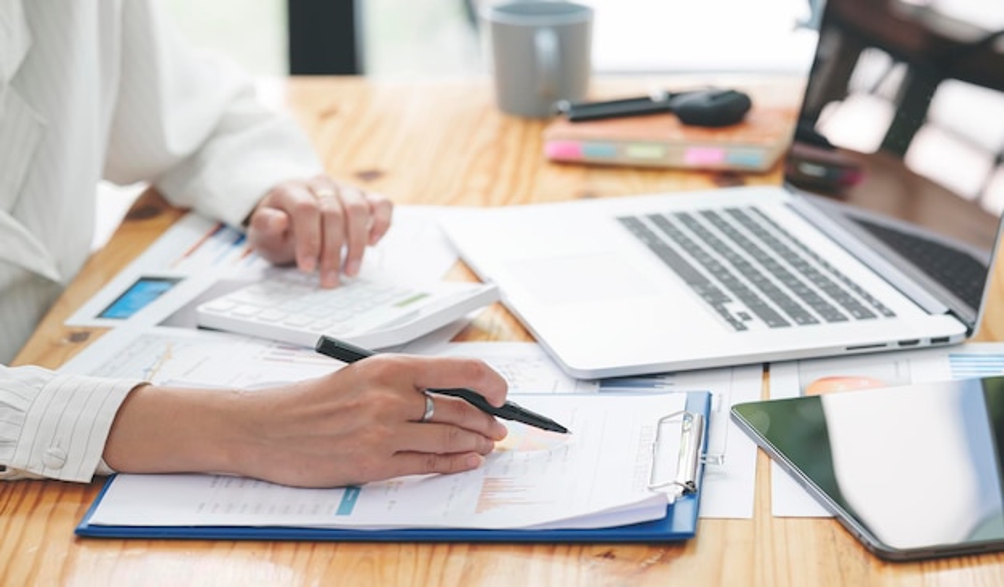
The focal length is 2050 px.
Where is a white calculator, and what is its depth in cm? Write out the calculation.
Position in the image: (340, 310)
Opposite edges: (196, 313), (497, 297)
Size in the image = sqrt((497 - 196)**2 + (313 - 297)**2) = 301 px
Real size ~ 18.0 cm
Depth = focal length * real size / size in the image = 2050 * 18.0 / 301 = 122.6 cm
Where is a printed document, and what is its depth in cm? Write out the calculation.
Position in the image: (461, 499)
Opposite edges: (90, 518), (677, 451)
Size in the image = sqrt((677 - 90)**2 + (518 - 451)**2) = 591 px
Real size ~ 29.9 cm
Depth = focal length * real size / size in the image = 2050 * 29.9 / 591 = 103.7 cm
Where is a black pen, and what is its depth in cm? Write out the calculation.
Position in the image: (465, 395)
Opposite edges: (318, 340), (565, 433)
Size in the image = sqrt((565 - 318)**2 + (433 - 340)**2) = 264 px
Real size ~ 13.7 cm
Depth = focal length * real size / size in the image = 2050 * 13.7 / 264 = 106.4 cm
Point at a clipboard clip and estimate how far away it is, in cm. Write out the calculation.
Position in the image: (684, 454)
Opposite edges: (672, 493), (690, 412)
Size in the image = sqrt((690 - 672)**2 + (493 - 412)**2) = 83 px
Real size ~ 4.2 cm
Depth = focal length * real size / size in the image = 2050 * 4.2 / 83 = 103.7 cm
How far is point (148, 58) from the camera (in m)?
1.450
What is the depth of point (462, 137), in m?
1.618
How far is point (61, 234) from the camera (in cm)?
137.2
